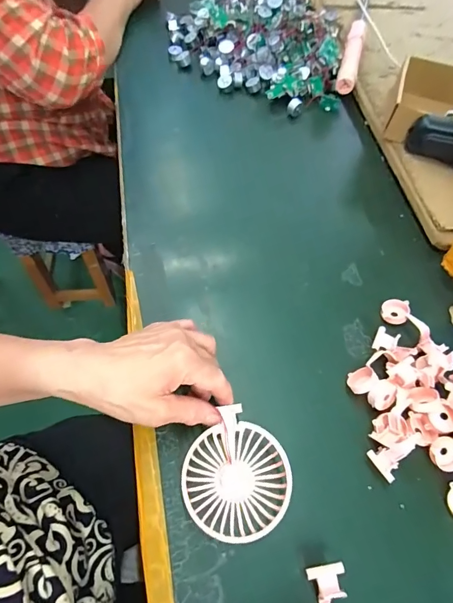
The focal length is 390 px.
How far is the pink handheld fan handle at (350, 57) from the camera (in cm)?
62.7
